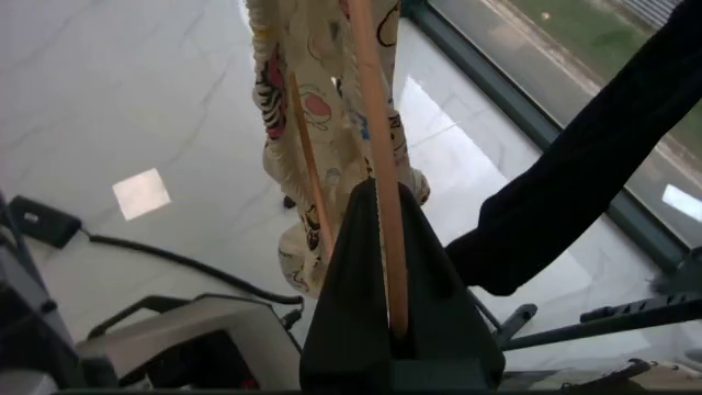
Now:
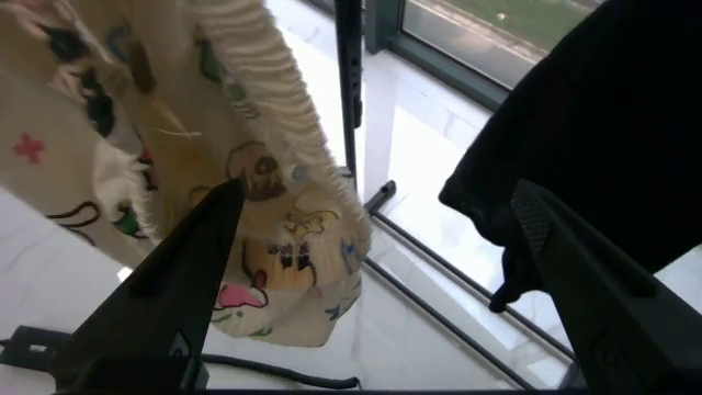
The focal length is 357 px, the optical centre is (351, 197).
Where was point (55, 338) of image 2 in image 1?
[46, 211]
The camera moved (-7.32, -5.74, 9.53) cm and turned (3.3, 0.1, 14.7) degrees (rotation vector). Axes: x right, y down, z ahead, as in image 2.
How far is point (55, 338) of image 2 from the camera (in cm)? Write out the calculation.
In image 1: (46, 211)
Lens distortion: too large to triangulate
Depth by eye ≈ 104.5 cm
